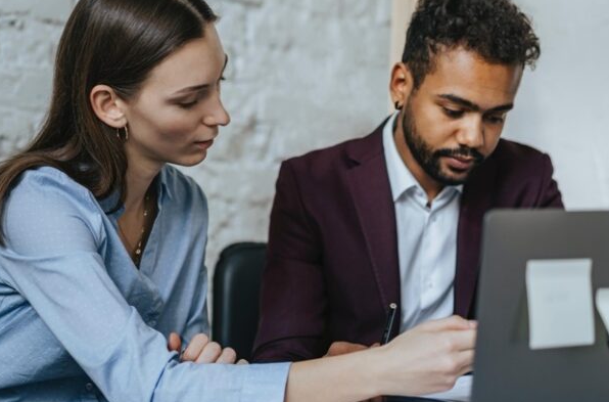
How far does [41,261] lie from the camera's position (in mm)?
1398

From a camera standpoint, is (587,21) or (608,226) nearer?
(608,226)

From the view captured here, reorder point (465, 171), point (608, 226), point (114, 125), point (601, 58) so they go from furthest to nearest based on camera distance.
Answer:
point (601, 58), point (465, 171), point (114, 125), point (608, 226)

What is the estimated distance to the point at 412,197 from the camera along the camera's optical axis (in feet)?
6.79

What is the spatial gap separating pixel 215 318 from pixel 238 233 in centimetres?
71

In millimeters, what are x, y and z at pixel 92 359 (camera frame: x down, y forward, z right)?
(196, 1310, -262)

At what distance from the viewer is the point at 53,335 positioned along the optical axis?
4.95ft

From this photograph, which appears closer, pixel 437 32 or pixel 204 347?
pixel 204 347

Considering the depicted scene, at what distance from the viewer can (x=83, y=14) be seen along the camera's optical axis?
1.65 meters

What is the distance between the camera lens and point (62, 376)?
157 cm

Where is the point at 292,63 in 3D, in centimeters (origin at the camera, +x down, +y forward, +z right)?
(-37, 288, -3)

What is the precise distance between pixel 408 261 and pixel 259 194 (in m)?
0.84

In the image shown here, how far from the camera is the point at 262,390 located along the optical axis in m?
1.29

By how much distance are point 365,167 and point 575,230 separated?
40.0 inches

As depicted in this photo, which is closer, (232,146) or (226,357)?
(226,357)

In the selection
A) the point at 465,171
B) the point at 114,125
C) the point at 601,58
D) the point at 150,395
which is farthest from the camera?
the point at 601,58

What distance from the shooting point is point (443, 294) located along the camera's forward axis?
2.02 meters

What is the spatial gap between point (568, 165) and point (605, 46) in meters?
0.32

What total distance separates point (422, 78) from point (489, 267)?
3.59 feet

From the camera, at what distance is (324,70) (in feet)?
9.71

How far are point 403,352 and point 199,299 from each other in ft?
2.30

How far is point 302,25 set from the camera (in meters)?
2.92

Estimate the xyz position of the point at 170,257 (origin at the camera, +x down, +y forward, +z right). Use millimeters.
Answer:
(94, 1775, -225)
